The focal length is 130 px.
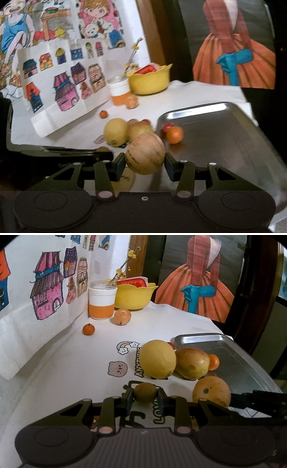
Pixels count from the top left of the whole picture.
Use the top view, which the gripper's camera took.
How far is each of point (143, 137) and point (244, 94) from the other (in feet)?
2.84

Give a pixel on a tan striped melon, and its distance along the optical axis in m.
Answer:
(145,153), 0.121 m

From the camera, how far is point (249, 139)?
185 mm

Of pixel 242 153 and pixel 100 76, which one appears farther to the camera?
pixel 100 76

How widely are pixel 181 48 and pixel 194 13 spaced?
26.1 centimetres

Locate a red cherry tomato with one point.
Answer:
[166, 126]

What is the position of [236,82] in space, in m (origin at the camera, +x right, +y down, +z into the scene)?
(0.571, -0.257, 0.668)

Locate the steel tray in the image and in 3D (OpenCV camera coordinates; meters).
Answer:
(224, 136), at (0.149, 0.023, 0.221)

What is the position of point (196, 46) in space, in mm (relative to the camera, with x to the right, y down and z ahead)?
(310, -467, 670)

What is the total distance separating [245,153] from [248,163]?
2.1cm

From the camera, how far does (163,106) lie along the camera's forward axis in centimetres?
41.7

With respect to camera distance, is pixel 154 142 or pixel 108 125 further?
pixel 108 125

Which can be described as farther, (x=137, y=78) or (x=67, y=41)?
(x=137, y=78)

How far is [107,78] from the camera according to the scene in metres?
0.49

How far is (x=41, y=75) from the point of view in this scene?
0.878ft

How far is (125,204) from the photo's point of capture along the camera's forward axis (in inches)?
1.92

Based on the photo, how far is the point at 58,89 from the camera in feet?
1.05

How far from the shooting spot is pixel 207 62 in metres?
0.69

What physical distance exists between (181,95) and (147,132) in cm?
37.2

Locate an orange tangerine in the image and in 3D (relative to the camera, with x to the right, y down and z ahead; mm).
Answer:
[174,134], at (52, 19, 233)

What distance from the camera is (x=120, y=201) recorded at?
0.167 ft
